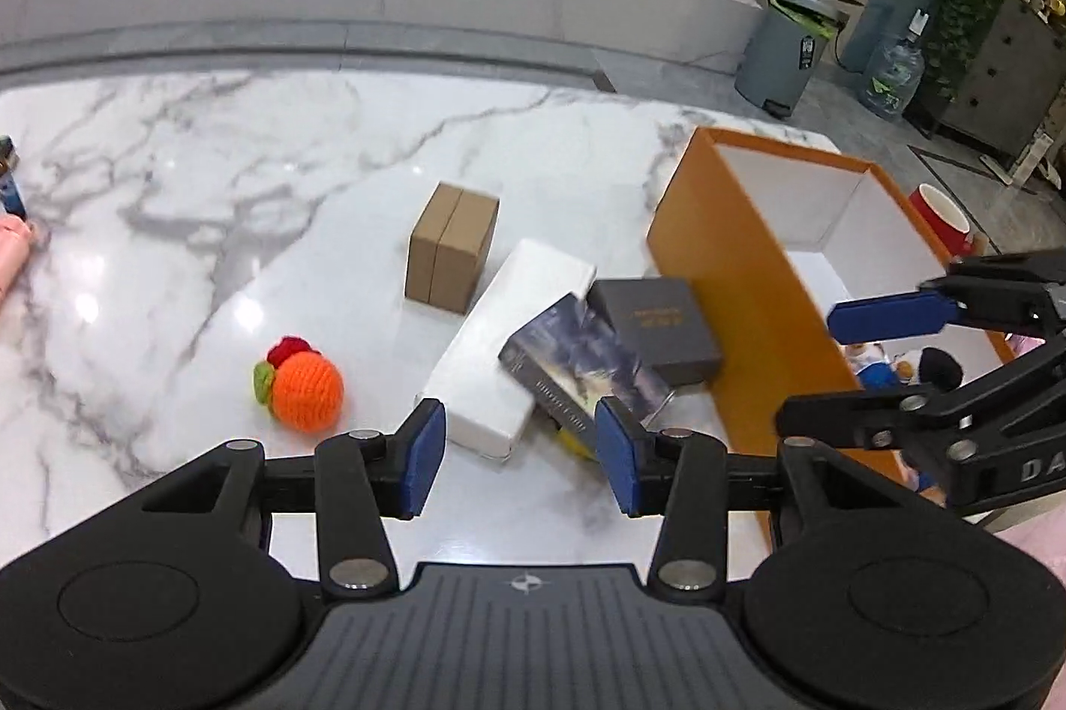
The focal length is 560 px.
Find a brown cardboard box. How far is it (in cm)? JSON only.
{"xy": [453, 249], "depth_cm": 32.0}
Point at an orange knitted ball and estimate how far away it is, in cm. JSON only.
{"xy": [303, 387], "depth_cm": 25.8}
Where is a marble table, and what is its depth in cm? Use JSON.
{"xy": [224, 196], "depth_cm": 38.4}
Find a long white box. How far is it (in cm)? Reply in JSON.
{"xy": [491, 352], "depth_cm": 31.0}
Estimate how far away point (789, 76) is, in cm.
163.5
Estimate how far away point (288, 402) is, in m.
0.255
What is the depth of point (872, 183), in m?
0.437
